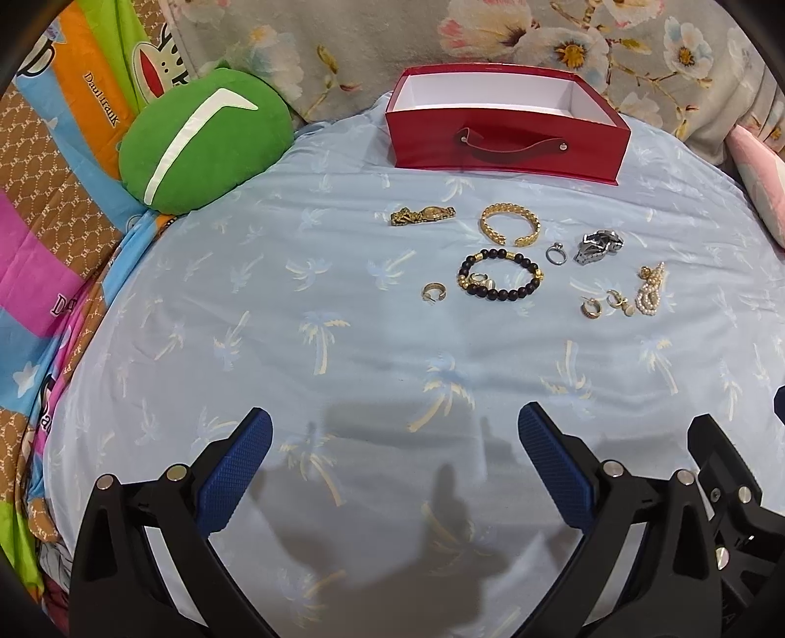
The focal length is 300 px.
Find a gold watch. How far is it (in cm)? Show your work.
Position in the image: (422, 215)
Endpoints: (389, 218), (455, 210)
Span in the image = √((455 − 389)² + (218 − 210)²) = 66 px
Actual span ≈ 6.9 cm
Depth = focal length × actual span ÷ span in the image = 300 × 6.9 ÷ 66 = 31.4 cm
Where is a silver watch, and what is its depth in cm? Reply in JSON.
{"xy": [599, 247], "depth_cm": 23.1}
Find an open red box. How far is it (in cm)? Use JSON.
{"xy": [506, 143], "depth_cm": 31.0}
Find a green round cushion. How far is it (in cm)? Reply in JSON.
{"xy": [206, 143], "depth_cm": 39.2}
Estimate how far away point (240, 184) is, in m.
0.469
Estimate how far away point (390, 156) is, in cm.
39.8
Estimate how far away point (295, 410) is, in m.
0.191
